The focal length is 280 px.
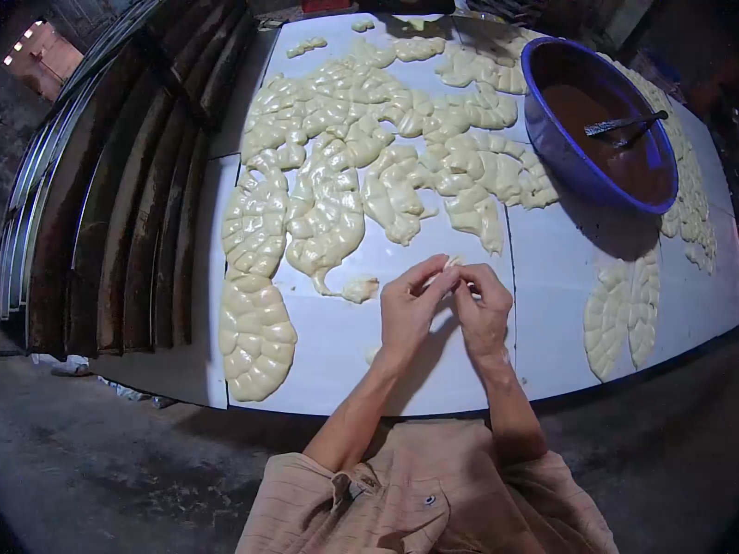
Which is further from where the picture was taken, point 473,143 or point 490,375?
point 473,143

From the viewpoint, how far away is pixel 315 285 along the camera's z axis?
445mm

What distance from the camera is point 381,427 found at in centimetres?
44.4

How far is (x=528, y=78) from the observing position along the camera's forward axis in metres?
0.329

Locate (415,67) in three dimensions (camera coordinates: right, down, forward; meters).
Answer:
(0.103, -0.467, 0.498)

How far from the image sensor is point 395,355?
0.315 meters

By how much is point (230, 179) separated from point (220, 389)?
394 millimetres

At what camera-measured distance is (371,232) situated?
0.458 m

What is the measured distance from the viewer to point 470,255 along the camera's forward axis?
453 mm

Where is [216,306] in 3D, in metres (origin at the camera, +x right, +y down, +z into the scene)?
(-0.267, 0.051, 0.444)

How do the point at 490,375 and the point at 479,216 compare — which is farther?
the point at 479,216

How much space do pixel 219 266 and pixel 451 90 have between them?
574 millimetres

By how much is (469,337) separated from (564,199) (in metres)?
0.349

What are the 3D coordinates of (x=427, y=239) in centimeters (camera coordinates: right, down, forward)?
(9.6, -6.2, 45.8)

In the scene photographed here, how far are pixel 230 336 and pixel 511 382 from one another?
1.428ft

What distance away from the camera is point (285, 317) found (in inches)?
17.15

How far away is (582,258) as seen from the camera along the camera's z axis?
1.422 feet

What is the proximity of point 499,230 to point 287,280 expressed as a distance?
36.5 centimetres

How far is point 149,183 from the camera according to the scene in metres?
0.335

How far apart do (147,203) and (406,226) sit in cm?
42.8
